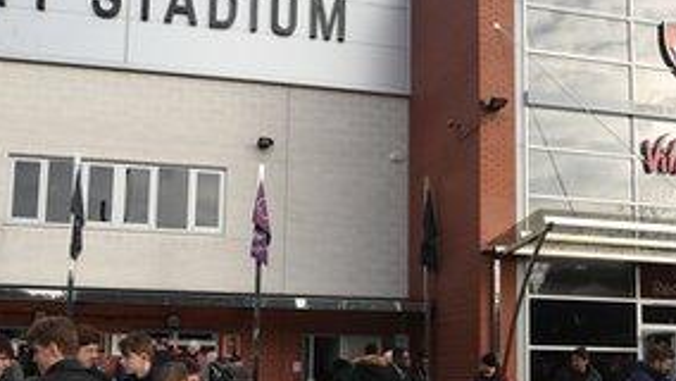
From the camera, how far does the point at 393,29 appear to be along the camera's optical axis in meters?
19.9

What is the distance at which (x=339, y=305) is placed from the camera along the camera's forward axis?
682 inches

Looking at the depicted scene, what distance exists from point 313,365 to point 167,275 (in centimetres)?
353

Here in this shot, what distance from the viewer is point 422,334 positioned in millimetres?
18412

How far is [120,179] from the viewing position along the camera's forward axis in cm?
1805

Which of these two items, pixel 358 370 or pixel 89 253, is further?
pixel 89 253

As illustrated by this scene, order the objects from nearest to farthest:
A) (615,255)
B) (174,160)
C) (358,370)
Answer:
1. (358,370)
2. (615,255)
3. (174,160)

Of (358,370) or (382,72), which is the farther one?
(382,72)

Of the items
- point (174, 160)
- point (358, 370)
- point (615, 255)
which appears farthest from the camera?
point (174, 160)

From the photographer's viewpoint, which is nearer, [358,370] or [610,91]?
[358,370]

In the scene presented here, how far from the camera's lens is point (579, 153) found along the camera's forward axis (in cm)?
1647

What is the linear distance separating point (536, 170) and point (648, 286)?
9.71 feet

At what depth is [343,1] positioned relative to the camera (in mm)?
19732

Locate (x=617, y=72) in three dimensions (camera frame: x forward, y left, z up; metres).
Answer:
(17.03, -5.13, 2.15)

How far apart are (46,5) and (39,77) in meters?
1.49

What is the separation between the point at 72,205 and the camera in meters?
16.6

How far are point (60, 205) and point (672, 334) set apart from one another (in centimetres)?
1180

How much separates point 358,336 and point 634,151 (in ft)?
21.6

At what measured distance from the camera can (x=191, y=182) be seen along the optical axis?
18.4 meters

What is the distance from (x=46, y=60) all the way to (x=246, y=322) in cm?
655

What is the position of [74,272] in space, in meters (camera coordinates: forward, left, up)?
(17.37, 5.09, -1.59)

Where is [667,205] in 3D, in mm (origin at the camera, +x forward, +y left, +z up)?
(16572, -5941, -294)

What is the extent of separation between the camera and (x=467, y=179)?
16272 millimetres
